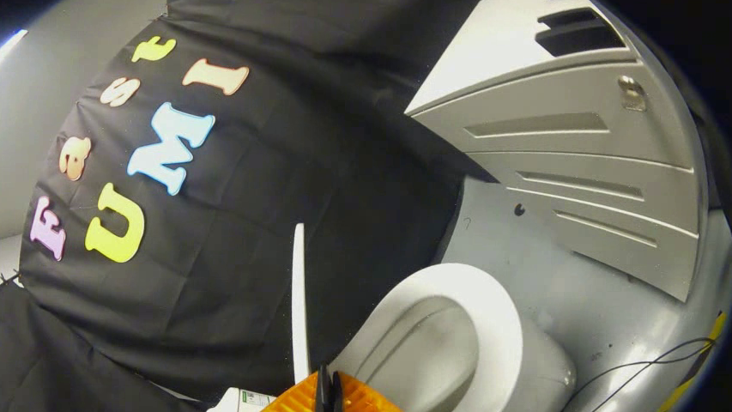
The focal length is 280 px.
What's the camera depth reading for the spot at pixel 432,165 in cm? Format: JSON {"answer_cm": 132.3}
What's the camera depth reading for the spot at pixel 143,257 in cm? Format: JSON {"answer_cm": 81.4}
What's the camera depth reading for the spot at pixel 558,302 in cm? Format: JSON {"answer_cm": 62.5}
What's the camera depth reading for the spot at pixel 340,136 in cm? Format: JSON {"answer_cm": 114.5}
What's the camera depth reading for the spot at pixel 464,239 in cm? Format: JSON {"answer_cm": 117.8}
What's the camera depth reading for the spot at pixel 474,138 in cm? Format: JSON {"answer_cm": 39.8}
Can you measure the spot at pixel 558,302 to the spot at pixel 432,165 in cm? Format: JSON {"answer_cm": 89.6}
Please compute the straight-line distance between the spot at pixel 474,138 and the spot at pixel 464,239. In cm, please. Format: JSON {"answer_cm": 86.9}
